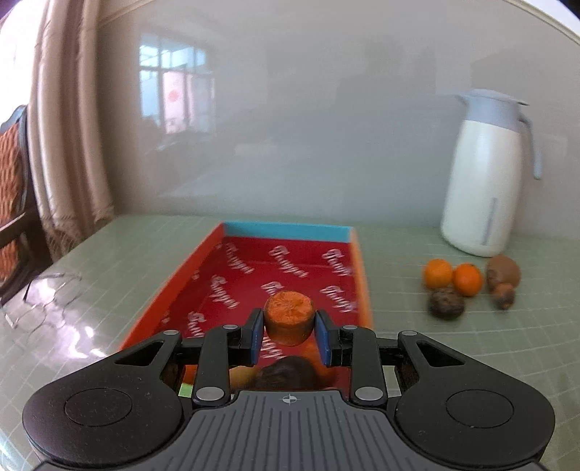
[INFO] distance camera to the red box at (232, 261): 36.4 cm
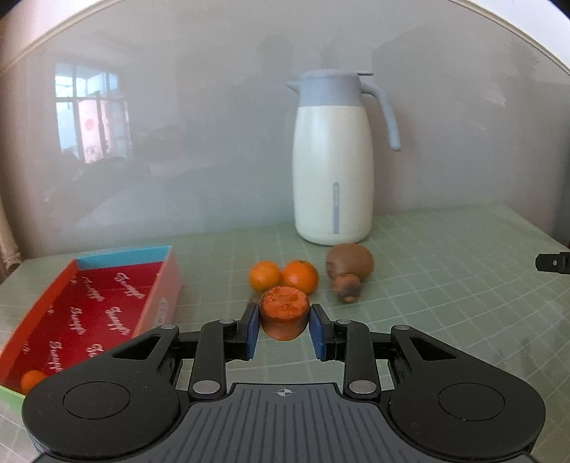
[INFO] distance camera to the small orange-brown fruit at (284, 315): 12.4 cm
